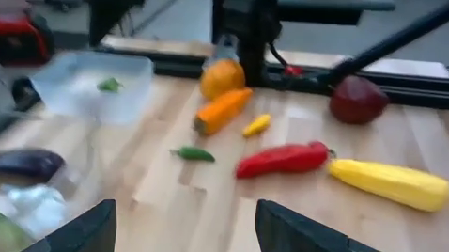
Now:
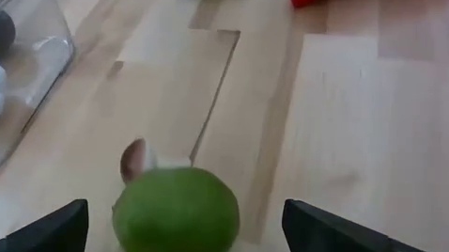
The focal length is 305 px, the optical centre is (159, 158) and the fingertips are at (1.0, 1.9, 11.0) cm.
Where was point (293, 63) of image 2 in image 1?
[234, 216]
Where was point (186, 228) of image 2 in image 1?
out of view
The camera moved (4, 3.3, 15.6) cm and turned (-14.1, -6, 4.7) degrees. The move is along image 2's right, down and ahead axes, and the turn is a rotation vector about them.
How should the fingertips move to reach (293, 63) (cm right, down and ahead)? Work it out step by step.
Match in image 1: (234, 216)
Lens distortion: small
Without the rotation = (234, 216) rotated by (14.1, 6, -4.7) degrees = (269, 133)
Parallax in y = 133 − 63 = 70 px
Pixels from centre = 133 − 158 = -25 px
Depth = (focal length × move down − pixels from centre × move ahead) / parallax = (305 × 3.3 − (-25) × 15.6) / 70 = (1006.5 − (-390)) / 70 = 1396.5 / 70 = 19.9 cm
Right of the camera = (x − centre x) × depth / focal length = (293 − 159) × 19.9 / 305 = 8.7 cm
Down from the camera = (y − centre y) × depth / focal length = (63 − 158) × 19.9 / 305 = -6.2 cm
From the fingertips = (right, down, depth) − fingertips = (8.7, -6.2, 19.9) − (1.0, 1.9, 11.0) = (7.7, -8.1, 8.9) cm
Between the fingers? no
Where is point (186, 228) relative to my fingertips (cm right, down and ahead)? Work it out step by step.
Match in image 1: out of view, so can't triangulate
Depth by eye ≈ 11.2 cm
Right of the camera = (x − centre x) × depth / focal length = (186 − 159) × 11.2 / 305 = 1.0 cm
Down from the camera = (y − centre y) × depth / focal length = (228 − 158) × 11.2 / 305 = 2.6 cm
From the fingertips = (right, down, depth) − fingertips = (1.0, 2.6, 11.2) − (1.0, 1.9, 11.0) = (0.0, 0.7, 0.2) cm
Between the fingers? yes
